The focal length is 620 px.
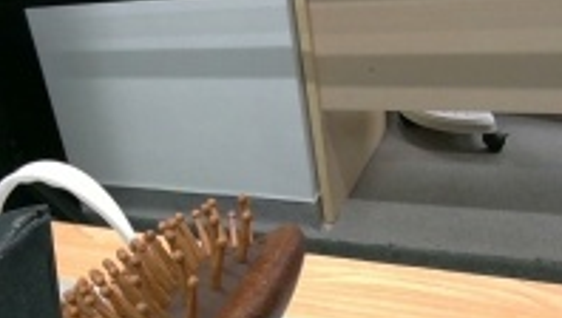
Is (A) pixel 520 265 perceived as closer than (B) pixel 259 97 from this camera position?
Yes

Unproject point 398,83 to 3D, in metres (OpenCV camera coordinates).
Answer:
(0.261, -0.166, 1.383)

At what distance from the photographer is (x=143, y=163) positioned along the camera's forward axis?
5.636 feet

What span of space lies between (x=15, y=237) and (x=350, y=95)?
4.526ft

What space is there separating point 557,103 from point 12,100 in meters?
1.225

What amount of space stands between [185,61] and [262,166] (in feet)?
1.057

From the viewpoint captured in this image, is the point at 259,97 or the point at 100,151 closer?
the point at 259,97

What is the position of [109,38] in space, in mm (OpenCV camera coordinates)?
(-436, -305, 1580)

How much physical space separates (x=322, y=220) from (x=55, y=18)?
2.850 ft

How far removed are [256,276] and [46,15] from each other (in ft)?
5.355

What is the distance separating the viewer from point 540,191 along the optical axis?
161.3 cm

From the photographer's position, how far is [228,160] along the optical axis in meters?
1.610

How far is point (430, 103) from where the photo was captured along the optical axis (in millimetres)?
1380

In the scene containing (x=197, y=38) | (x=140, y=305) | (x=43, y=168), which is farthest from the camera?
(x=197, y=38)

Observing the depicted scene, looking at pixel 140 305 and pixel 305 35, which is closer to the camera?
pixel 140 305

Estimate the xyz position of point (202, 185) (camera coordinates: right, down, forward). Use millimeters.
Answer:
(-212, 75, 1676)

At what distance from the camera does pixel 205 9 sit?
4.736ft

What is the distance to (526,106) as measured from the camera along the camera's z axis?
1.301 metres

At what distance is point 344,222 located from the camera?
162.3 centimetres

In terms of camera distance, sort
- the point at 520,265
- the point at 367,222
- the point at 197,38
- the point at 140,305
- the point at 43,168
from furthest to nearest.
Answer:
the point at 367,222, the point at 197,38, the point at 520,265, the point at 43,168, the point at 140,305

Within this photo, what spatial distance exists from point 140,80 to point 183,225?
1475mm

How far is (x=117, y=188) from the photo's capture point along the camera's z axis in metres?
1.798

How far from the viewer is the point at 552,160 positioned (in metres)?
1.742
